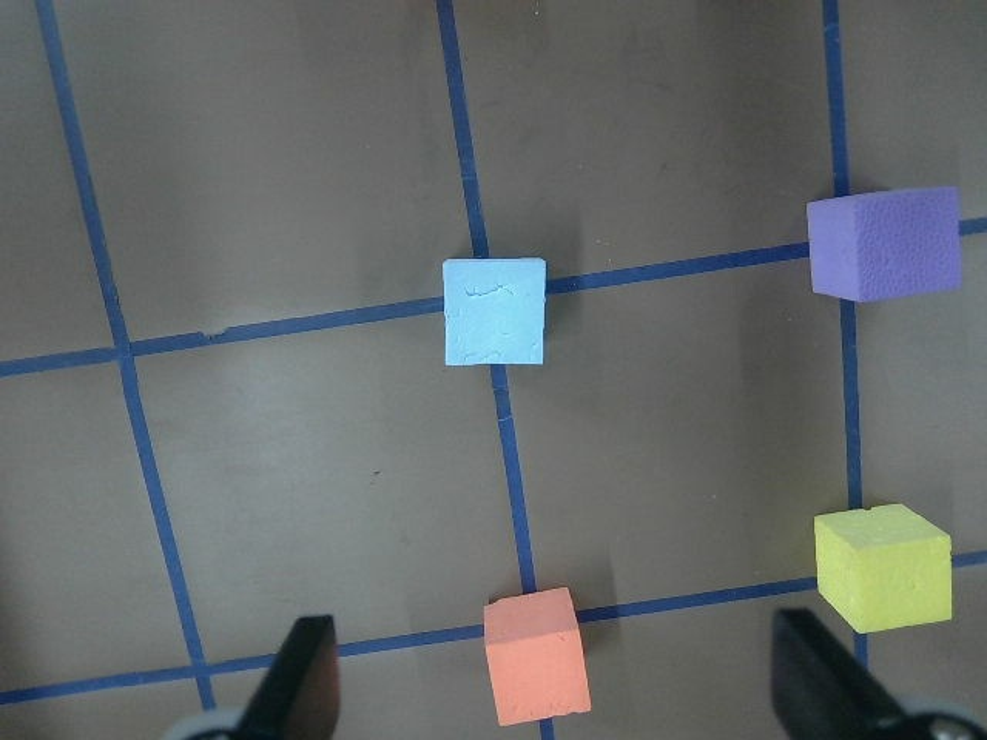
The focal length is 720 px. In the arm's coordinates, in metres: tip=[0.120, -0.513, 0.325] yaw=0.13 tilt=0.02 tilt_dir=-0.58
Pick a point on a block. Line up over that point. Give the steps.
Block: pixel (882, 558)
Going straight down, the gripper lands at: (507, 394)
Gap right in the picture ≈ 0.233 m
Gap up in the picture ≈ -0.101 m
Picture right, in the arm's axes = (cos(yaw), sin(yaw)) = (cos(0.13), sin(0.13)) = (0.992, 0.130)
Picture up, in the arm's axes = (-sin(yaw), cos(yaw)) = (-0.130, 0.992)
Move = gap right × picture right + gap up × picture up = 0.233 × (0.992, 0.130) + (-0.101) × (-0.130, 0.992) = (0.244, -0.070) m
Target = tip + move = (0.120, -0.513) + (0.244, -0.070) = (0.364, -0.583) m
Distance to move = √(0.244² + (-0.070)²) = 0.254 m
Lined up before the move (within 0.02 m)? 0.254 ≥ 0.02, so no
